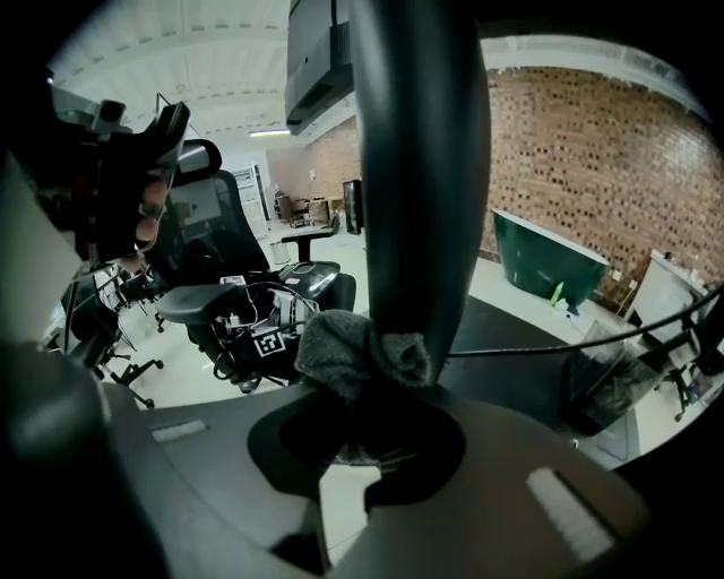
Is the camera closer to the spot at pixel [332, 209] than to the grey cloth at [360, 352]? Return a boolean.
false
Report the depth value at the spot at pixel [481, 275]. Use metres.
around 1.722 meters
Where along the depth axis is the spot at pixel [338, 137], counting from the camera, in metres?
around 2.999 meters
Check which of the spot at pixel [234, 348] and the spot at pixel [230, 213] is farther from the camera.
the spot at pixel [230, 213]
